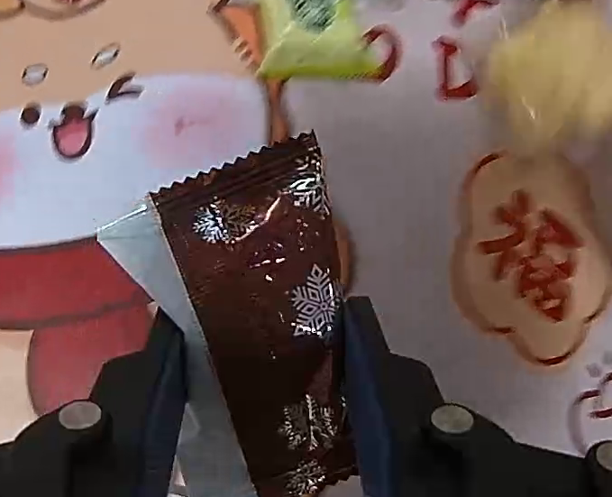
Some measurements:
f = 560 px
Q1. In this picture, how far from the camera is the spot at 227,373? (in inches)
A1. Approximately 4.4 in

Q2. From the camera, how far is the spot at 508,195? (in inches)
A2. Approximately 8.8 in

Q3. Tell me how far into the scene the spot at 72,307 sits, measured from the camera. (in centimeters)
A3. Approximately 19.1 cm

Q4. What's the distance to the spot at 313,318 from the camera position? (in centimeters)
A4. Approximately 11.4 cm

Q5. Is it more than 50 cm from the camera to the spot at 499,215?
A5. No

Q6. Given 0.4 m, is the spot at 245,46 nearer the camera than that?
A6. Yes

